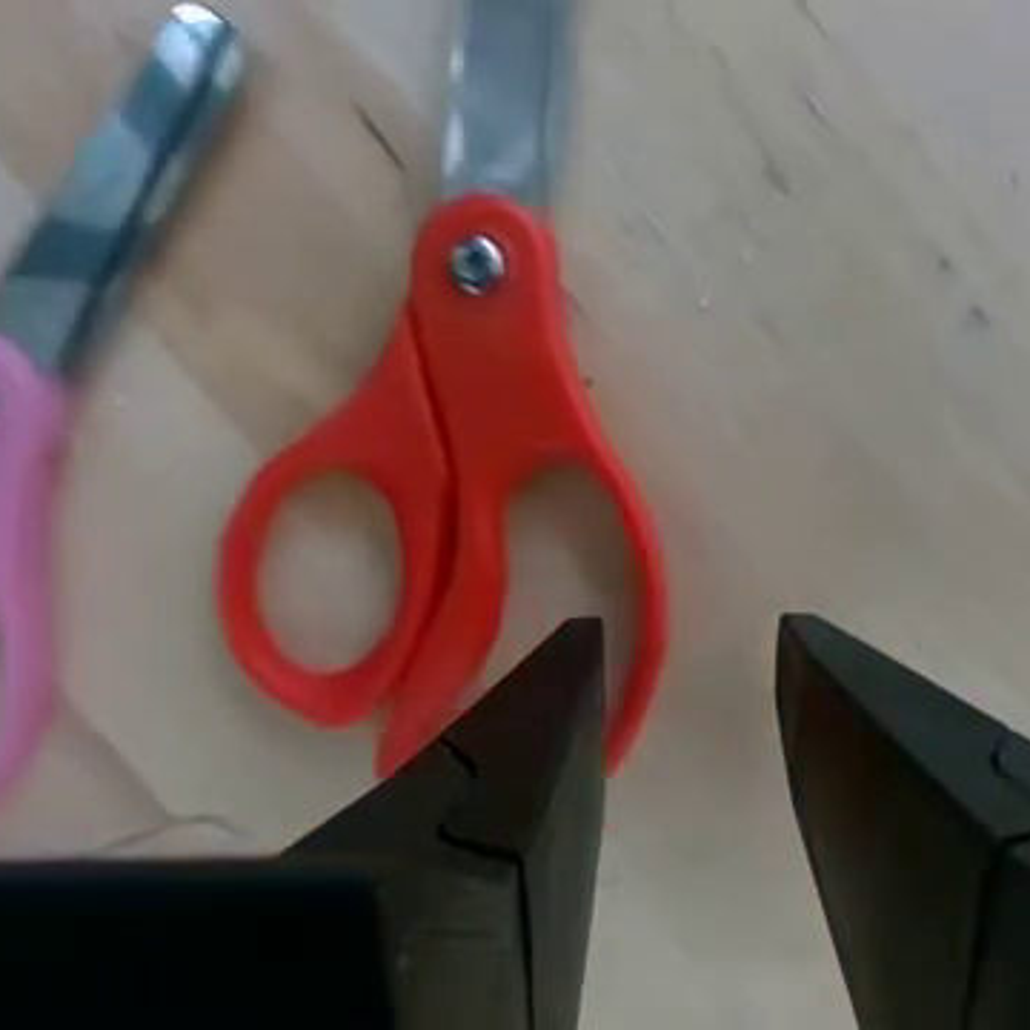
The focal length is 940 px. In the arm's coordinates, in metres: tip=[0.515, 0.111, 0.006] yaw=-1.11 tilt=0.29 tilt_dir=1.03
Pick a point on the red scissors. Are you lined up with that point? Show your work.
Red scissors: pixel (436, 456)
Where the gripper would land: (714, 647)
Offset right in the image ≈ -0.032 m
Offset up in the image ≈ 0.025 m
Image right, in the arm's axes = (cos(yaw), sin(yaw)) = (cos(-1.11), sin(-1.11)) = (0.445, -0.896)
Image up, in the arm's axes = (-sin(yaw), cos(yaw)) = (0.896, 0.445)
Move = offset right × image right + offset up × image up = -0.032 × (0.445, -0.896) + 0.025 × (0.896, 0.445) = (0.008, 0.040) m
New position = tip + move = (0.515, 0.111) + (0.008, 0.040) = (0.523, 0.151) m
Length of the move = √(0.008² + 0.040²) = 0.041 m
Lined up (within 0.02 m)? 0.041 ≥ 0.02, so no
